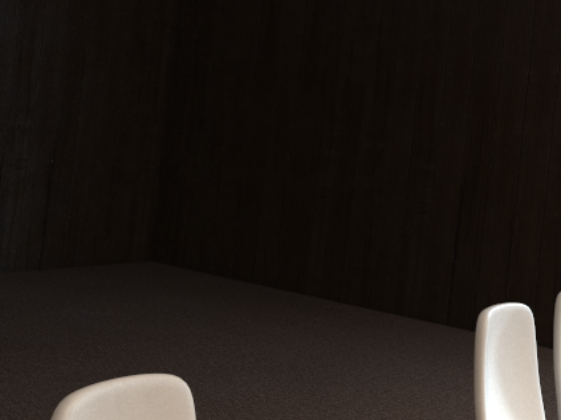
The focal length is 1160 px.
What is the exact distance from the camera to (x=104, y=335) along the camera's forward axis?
22.5 ft

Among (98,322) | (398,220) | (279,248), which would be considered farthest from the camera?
(279,248)

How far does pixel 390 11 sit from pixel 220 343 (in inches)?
111

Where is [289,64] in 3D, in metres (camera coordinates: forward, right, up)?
(8.85, 0.07, 1.11)

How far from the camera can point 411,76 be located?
8190 millimetres

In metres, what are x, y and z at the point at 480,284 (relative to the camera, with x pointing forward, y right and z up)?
(7.89, 1.35, -0.50)

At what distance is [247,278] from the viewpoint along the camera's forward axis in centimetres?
913

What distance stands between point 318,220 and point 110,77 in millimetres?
1967

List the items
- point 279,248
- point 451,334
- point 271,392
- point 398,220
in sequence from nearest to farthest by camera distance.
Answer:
point 271,392 → point 451,334 → point 398,220 → point 279,248

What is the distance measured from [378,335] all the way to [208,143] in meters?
2.56

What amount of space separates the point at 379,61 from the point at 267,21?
111 centimetres

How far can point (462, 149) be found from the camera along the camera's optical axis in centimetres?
795

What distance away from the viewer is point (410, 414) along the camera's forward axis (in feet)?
18.8

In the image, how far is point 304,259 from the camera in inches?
346

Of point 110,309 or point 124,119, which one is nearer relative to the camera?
point 110,309

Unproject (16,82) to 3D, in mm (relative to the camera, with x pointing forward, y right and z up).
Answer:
(8392, -1848, 909)

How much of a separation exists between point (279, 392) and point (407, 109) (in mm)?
2946

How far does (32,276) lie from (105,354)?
7.60 ft

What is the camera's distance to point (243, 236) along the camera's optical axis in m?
9.15

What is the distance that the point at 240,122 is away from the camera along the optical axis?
361 inches

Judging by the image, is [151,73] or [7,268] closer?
[7,268]

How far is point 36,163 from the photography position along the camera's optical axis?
341 inches

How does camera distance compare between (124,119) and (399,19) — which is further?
(124,119)
